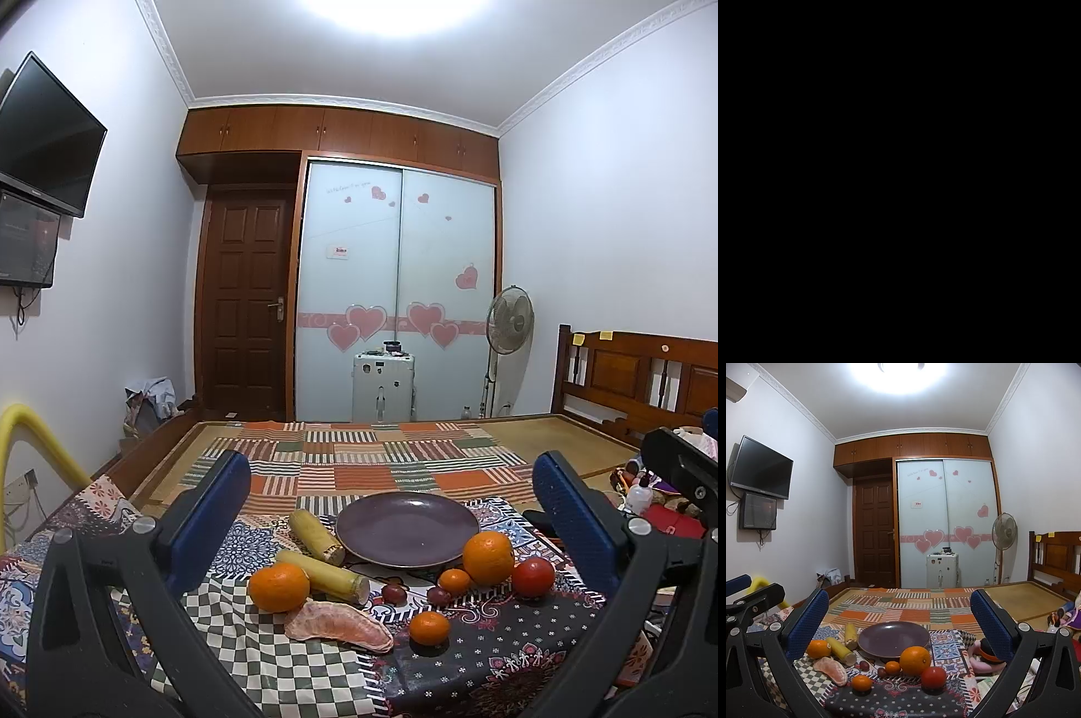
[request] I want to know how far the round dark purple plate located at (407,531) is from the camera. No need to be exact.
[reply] 0.4 m
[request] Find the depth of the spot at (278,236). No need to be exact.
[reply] 2.8 m
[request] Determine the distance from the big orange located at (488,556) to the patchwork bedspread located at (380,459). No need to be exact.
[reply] 0.9 m
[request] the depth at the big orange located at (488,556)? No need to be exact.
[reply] 0.3 m
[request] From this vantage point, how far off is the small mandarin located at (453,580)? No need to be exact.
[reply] 0.3 m
